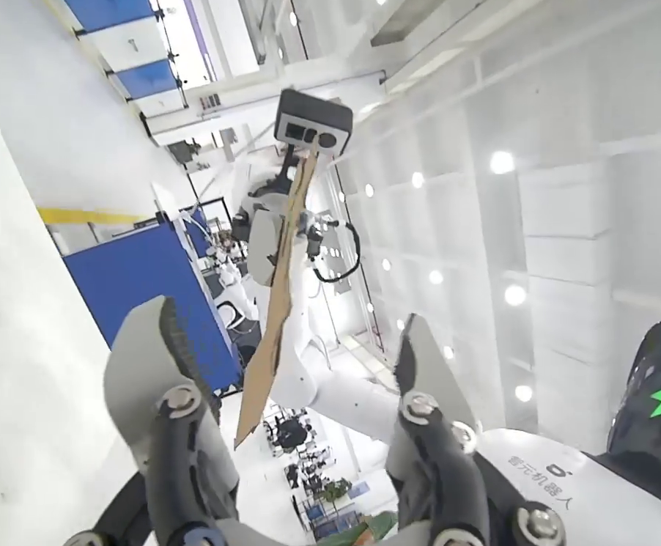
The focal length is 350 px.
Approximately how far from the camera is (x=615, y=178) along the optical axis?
4.198m

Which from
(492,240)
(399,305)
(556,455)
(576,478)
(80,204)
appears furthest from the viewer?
(399,305)

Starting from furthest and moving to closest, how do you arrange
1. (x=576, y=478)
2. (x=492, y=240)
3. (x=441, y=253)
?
1. (x=441, y=253)
2. (x=492, y=240)
3. (x=576, y=478)

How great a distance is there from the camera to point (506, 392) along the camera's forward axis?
5.897m

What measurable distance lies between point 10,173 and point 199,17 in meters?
7.571

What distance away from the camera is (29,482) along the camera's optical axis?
311 millimetres

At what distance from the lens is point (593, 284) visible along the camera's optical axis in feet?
15.164

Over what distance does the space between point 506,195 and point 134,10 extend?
548.5 centimetres

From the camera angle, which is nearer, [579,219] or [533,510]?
[533,510]

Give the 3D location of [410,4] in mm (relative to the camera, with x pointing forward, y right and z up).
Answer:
(5584, 1180, 3943)

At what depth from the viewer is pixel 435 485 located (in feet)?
0.223

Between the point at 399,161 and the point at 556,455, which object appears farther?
the point at 399,161

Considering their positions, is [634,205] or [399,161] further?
[399,161]

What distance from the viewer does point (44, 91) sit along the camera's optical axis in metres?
2.774

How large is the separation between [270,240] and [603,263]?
18.097ft

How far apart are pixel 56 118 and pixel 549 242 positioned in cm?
582.5

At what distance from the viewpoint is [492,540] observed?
63mm

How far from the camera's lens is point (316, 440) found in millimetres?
6775

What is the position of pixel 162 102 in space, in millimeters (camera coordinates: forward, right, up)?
(6333, -2891, 2911)

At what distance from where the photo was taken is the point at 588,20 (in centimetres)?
407.9

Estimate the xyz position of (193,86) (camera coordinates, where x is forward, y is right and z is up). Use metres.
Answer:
(6.691, -2.476, 3.336)

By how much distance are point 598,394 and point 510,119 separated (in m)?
4.130

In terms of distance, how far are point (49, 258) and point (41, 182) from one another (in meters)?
2.216
